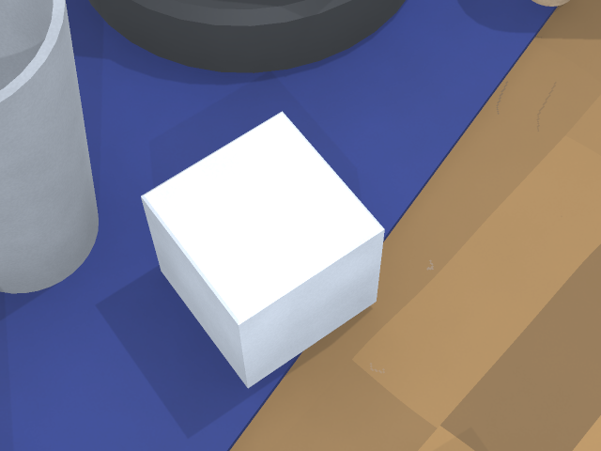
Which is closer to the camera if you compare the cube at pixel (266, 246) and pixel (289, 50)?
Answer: The cube at pixel (266, 246)
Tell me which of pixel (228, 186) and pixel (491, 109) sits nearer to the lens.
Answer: Pixel (228, 186)
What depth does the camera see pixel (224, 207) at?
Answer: 324 mm
